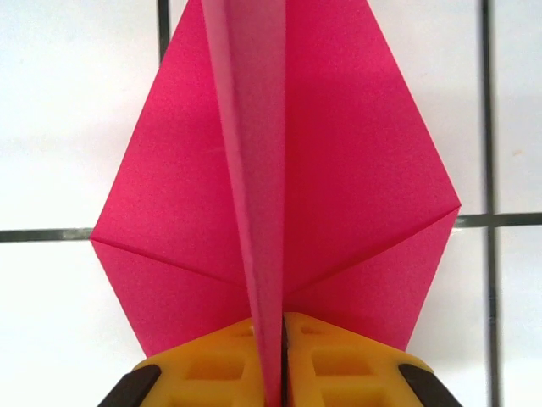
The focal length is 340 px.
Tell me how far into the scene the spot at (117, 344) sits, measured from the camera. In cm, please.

10.8

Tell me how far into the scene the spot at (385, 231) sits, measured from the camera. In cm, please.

9.2

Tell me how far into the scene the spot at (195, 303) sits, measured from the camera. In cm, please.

9.4

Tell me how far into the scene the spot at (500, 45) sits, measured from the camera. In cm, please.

10.1

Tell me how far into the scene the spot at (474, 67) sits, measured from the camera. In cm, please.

10.2

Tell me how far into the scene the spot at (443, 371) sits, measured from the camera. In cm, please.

10.5

